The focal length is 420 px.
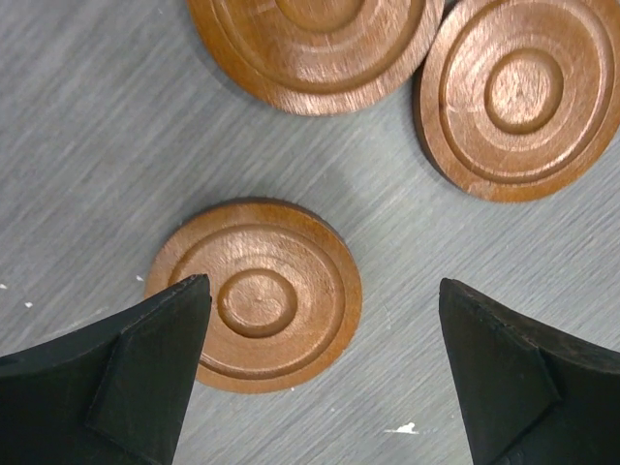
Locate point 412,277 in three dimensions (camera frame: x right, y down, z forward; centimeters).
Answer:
(5.8, 2.5, 23.3)

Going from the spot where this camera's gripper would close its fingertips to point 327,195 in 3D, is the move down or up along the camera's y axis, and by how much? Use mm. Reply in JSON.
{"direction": "up", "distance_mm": 38}

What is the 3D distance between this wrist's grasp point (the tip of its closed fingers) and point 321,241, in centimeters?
6.3

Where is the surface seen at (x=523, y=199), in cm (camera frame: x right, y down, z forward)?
(11.1, -1.7, 21.2)

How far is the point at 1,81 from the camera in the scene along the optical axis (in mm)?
182

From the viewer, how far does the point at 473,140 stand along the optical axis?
201mm

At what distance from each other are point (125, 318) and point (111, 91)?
12.5 cm

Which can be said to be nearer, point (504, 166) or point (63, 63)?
point (63, 63)

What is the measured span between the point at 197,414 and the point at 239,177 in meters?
0.14

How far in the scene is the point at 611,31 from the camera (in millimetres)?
189

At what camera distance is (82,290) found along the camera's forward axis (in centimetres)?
21.5

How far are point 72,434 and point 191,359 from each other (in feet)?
0.20

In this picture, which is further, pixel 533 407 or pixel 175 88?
pixel 175 88

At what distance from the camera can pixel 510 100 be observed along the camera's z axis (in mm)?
199

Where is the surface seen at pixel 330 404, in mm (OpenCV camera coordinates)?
(13, 106, 256)

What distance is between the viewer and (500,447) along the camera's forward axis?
94 mm

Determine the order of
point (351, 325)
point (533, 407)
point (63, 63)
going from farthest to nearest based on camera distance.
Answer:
point (351, 325), point (63, 63), point (533, 407)

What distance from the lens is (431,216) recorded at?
222mm

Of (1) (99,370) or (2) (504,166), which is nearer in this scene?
(1) (99,370)

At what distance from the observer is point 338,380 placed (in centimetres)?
25.0

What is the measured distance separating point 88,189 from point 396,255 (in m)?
0.16

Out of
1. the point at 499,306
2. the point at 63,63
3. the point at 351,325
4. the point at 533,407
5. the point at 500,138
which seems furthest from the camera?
the point at 351,325

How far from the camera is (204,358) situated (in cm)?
22.5

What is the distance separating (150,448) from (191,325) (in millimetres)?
38

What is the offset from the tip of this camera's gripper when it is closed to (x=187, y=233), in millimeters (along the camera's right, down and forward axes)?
(-63, -18, 53)

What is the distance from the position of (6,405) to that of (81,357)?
0.78 inches

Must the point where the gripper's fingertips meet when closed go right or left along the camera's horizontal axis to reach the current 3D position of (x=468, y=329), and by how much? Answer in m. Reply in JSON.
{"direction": "right", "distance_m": 0.040}
